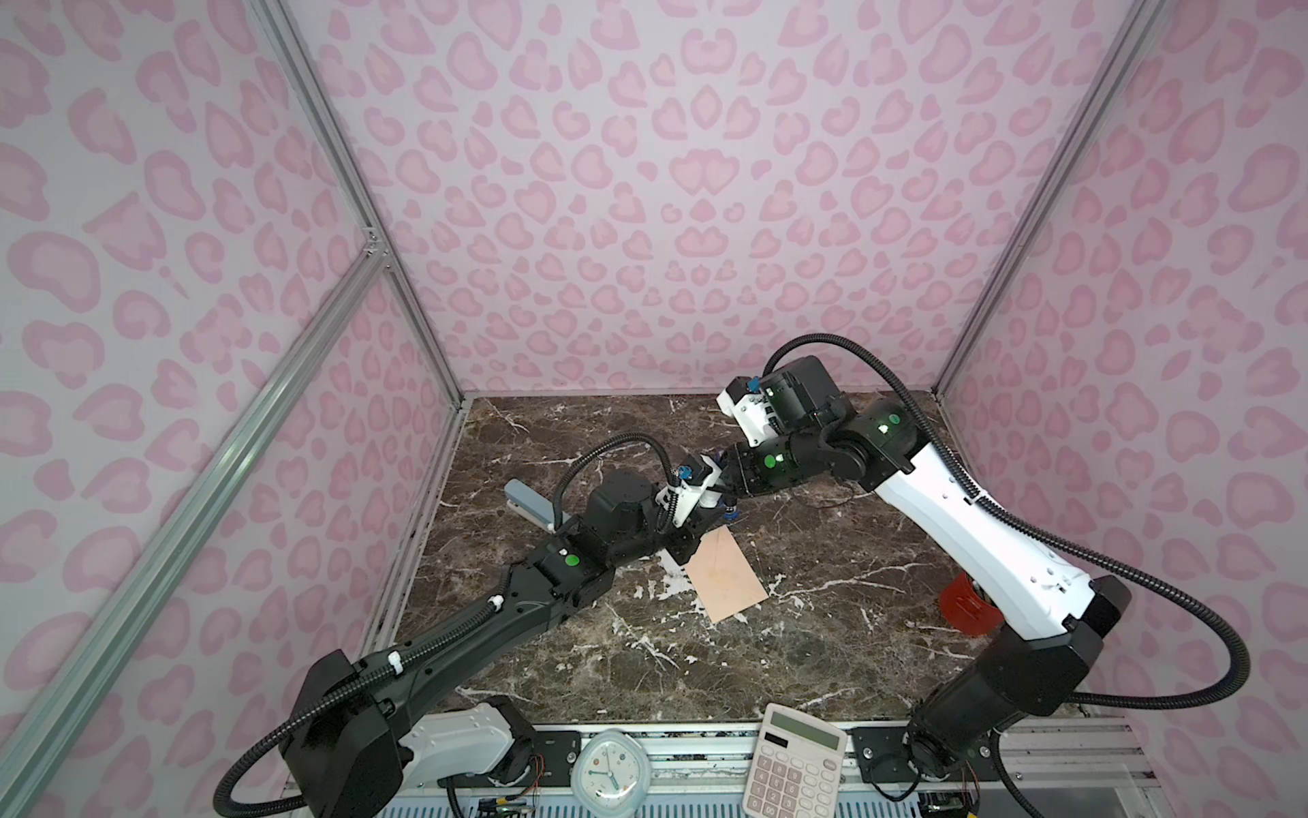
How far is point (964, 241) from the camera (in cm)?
98.4
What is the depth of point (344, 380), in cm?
88.2
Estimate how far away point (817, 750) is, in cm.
73.2
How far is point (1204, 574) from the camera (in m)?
0.669
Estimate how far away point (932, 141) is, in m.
0.854
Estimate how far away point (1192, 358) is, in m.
0.682
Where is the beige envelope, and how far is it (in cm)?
(726, 584), 93.1 cm
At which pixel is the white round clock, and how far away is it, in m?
(611, 769), 0.715 m
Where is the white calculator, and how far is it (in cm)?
(797, 764), 72.4 cm
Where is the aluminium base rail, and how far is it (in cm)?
(1118, 771), 73.9 cm
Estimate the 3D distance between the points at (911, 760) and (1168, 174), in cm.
89.2
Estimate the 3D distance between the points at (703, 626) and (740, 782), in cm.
22.9
